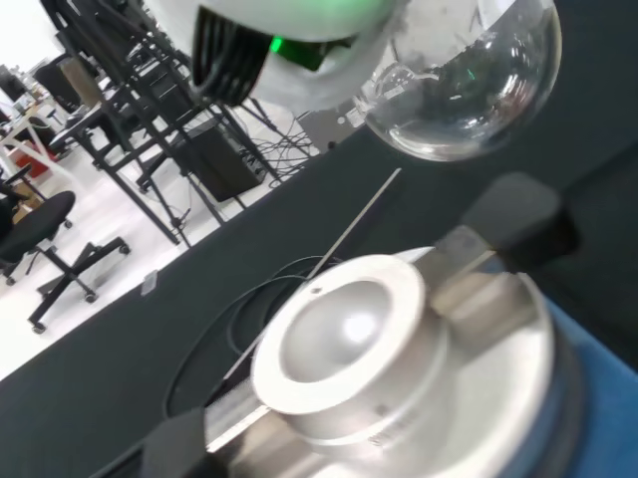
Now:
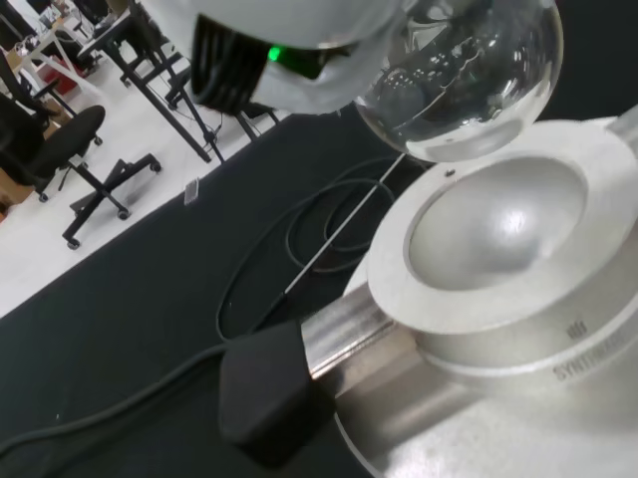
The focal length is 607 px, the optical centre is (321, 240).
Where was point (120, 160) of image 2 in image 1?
[89, 243]
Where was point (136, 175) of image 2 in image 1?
[104, 258]
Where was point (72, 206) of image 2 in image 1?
[39, 290]
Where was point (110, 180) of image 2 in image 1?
[78, 263]
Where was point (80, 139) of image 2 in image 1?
[49, 224]
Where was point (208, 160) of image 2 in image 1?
[177, 243]
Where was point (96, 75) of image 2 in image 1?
[68, 159]
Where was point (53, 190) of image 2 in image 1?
[20, 274]
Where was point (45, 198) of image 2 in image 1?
[12, 281]
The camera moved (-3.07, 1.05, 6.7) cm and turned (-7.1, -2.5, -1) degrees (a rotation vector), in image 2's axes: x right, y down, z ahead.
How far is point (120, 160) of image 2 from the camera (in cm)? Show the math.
Match in image 1: (89, 243)
Lens distortion: small
Corrected for the turn = (89, 243) rotated by (7.1, 2.5, 1) degrees = (118, 164)
Parallax in y = 164 - 160 = 4 px, too small to triangulate
Depth by eye ≈ 354.5 cm
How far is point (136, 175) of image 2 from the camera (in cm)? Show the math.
Match in image 1: (104, 258)
Lens distortion: small
Corrected for the turn = (104, 258) rotated by (7.1, 2.5, 1) degrees = (133, 179)
Parallax in y = 179 - 175 = 4 px, too small to triangulate
Depth by eye ≈ 341.4 cm
